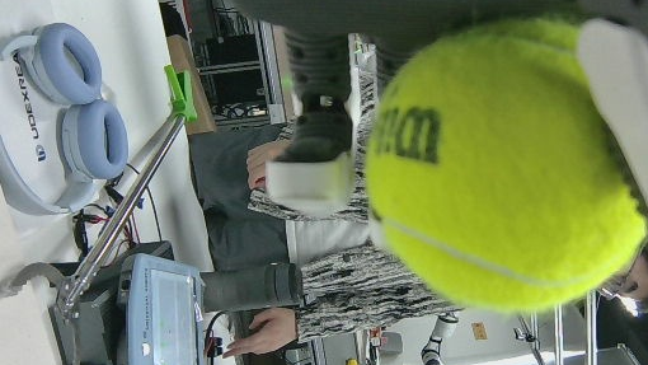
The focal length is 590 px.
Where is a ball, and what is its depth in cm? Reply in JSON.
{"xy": [501, 199], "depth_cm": 12.3}
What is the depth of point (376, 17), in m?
0.10
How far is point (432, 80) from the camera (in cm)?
12.5
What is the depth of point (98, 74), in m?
0.69
